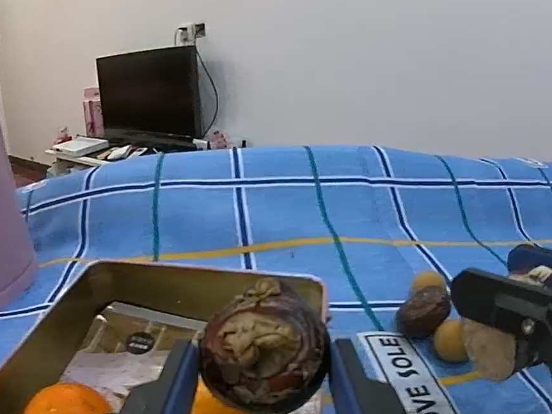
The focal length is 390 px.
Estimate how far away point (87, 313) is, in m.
0.233
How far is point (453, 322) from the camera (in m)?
0.217
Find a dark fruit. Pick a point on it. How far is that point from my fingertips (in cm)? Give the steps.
Where the fingertips would meet: at (263, 353), depth ≈ 13.1 cm
Dark fruit: at (265, 349), depth ≈ 11.2 cm
Forward = object depth - fingertip depth = 11.2 - 13.1 = -1.9 cm
Right of the fingertips ≈ 0.1 cm
Down from the fingertips ≈ -0.6 cm
Distance = √(forward² + right² + down²) = √((-1.9)² + 0.1² + (-0.6)²) = 2.0 cm
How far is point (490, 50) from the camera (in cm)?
102.0
